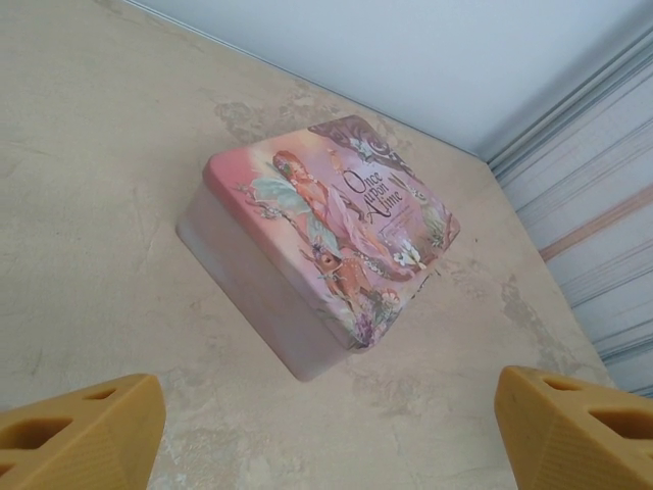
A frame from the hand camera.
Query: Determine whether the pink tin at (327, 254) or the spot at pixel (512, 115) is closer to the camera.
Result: The pink tin at (327, 254)
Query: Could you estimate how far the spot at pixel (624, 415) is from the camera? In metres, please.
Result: About 0.071 m
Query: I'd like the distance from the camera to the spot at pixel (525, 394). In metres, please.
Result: About 0.081 m
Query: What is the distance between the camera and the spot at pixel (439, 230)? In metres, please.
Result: About 0.417 m
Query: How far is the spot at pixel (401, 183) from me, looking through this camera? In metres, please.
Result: About 0.426 m
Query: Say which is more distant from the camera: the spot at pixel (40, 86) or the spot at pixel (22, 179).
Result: The spot at pixel (40, 86)
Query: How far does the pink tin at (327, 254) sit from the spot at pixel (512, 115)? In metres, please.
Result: About 0.815 m
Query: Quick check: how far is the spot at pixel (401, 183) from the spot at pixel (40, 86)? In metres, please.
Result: About 0.344 m
